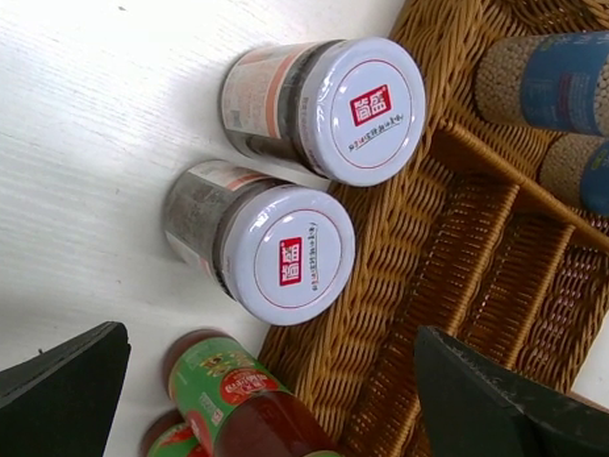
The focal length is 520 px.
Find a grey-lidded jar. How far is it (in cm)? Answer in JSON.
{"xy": [332, 108], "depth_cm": 20.6}
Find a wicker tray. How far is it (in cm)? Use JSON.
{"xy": [470, 253], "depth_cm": 35.1}
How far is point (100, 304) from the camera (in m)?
0.280
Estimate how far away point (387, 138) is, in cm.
22.4
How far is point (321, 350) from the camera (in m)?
0.292
